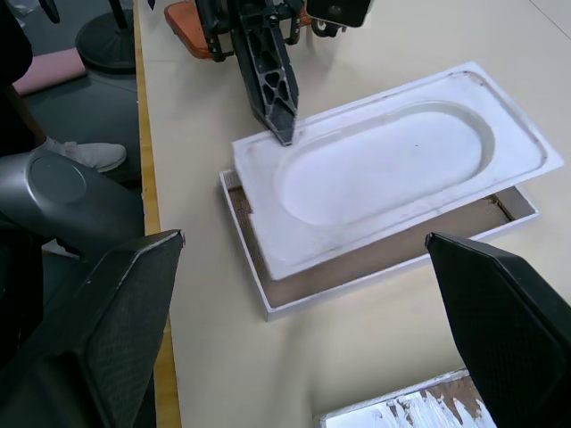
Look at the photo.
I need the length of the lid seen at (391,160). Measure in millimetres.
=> 166 millimetres.
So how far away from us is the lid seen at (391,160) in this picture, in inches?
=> 8.1 inches.
